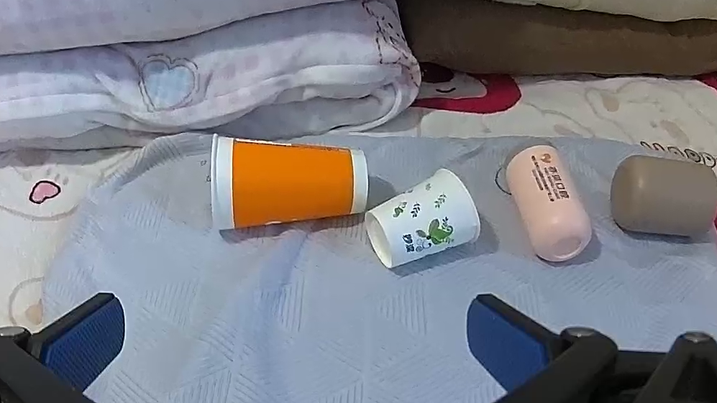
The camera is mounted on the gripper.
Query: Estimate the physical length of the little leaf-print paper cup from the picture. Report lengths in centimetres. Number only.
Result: 9.3
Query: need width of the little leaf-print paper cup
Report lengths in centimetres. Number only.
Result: 5.8
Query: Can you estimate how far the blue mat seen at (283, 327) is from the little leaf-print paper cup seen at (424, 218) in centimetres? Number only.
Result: 14.3
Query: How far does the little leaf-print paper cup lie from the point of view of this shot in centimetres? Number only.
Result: 42.5
